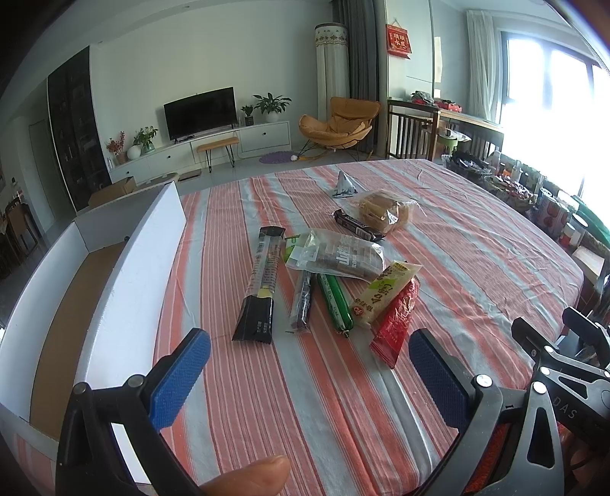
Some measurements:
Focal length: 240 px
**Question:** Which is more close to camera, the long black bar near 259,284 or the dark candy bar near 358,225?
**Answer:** the long black bar

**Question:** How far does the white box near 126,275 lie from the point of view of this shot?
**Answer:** 20.2 cm

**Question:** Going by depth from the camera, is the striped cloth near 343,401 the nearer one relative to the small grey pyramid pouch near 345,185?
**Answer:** yes

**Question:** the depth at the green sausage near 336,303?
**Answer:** 26.6 cm

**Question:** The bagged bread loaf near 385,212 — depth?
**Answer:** 37.2 cm

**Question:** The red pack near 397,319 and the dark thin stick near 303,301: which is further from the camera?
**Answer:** the dark thin stick

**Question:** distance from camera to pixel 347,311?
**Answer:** 26.0 cm

